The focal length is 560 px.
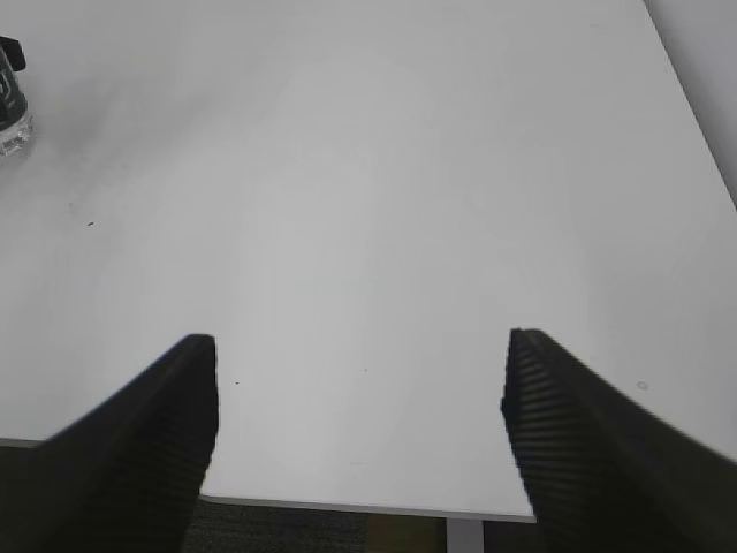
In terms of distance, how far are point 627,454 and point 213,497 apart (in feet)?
0.975

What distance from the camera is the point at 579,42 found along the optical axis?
592 mm

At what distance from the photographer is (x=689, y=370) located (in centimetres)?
37.9

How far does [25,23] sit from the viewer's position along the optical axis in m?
0.568

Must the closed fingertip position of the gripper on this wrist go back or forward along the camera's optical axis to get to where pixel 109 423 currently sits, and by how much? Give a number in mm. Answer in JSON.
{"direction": "back", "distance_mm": 38}

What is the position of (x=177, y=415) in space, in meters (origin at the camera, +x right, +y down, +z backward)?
(-0.033, 0.027, -0.097)

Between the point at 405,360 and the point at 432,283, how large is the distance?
6.4cm

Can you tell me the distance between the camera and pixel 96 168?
0.459 m

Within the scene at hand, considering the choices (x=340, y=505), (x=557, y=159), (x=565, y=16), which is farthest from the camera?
(x=565, y=16)

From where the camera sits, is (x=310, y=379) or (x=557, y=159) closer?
(x=310, y=379)

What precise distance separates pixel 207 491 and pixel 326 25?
461 millimetres

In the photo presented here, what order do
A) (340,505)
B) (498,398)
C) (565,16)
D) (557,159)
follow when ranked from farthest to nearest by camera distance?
(565,16), (557,159), (498,398), (340,505)

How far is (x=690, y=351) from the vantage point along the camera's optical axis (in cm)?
38.7

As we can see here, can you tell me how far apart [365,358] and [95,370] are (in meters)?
0.171

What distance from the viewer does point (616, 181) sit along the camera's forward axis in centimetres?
47.7

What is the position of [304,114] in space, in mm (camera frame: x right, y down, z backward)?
(-60, -127, -509)

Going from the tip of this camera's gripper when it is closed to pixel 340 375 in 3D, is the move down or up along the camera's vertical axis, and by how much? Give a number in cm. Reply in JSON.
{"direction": "down", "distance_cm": 5.2}

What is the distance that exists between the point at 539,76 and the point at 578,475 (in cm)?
52.9

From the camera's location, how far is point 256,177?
0.462 m

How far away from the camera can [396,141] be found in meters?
0.494

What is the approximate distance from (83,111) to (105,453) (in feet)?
1.638

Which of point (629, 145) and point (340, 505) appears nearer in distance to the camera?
point (340, 505)

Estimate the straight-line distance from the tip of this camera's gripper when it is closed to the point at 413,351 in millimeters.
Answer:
261

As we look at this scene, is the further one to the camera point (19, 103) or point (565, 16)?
point (565, 16)

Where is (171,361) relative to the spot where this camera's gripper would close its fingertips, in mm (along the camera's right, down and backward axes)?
(-35, -6, 19)

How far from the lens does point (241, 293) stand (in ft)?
1.304

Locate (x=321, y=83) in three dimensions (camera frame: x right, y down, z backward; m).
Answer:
(-0.047, -0.162, -0.535)
